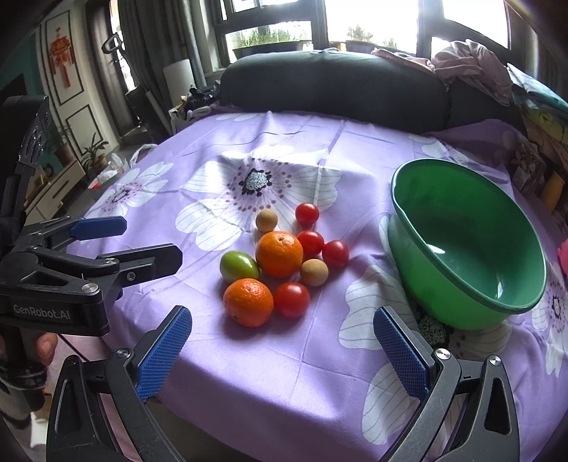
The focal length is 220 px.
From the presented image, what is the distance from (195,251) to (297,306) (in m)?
0.13

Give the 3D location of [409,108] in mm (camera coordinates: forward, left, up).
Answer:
(436, -343, 365)

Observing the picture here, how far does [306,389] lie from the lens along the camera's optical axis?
124 mm

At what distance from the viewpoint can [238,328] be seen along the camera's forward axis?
0.570 ft

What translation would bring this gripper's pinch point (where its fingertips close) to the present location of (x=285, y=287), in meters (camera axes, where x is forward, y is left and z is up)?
(0.054, -0.001, 0.000)

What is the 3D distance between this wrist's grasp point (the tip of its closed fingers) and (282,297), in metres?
0.05

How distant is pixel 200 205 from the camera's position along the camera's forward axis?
0.28 meters

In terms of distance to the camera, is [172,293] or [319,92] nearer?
[172,293]

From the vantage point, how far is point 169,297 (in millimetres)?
182

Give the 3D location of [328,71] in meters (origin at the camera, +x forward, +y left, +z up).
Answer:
(0.475, -0.131, 0.493)

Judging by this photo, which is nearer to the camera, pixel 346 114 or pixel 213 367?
pixel 213 367

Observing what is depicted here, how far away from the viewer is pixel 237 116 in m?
0.58

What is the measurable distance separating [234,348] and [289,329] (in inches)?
1.91

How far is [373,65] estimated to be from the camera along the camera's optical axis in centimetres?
42.2

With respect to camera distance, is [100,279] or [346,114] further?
[346,114]

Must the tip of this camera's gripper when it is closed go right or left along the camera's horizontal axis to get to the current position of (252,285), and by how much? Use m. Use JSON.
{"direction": "left", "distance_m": 0.025}

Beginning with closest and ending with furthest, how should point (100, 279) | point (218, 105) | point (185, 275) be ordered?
1. point (100, 279)
2. point (185, 275)
3. point (218, 105)

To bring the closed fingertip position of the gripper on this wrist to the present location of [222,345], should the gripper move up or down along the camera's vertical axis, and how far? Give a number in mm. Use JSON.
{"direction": "down", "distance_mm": 43}

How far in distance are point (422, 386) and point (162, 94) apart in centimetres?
165.6

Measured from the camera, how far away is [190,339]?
152mm

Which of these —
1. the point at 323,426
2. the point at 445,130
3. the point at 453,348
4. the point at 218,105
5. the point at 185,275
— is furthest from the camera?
the point at 218,105

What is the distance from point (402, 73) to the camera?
15.54 inches

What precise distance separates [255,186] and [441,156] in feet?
1.27

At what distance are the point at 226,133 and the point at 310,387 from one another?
1.791ft

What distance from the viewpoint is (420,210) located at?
0.803 ft

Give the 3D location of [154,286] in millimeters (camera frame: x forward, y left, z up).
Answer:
(187, 126, -42)

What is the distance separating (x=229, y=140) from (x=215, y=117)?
0.24 metres
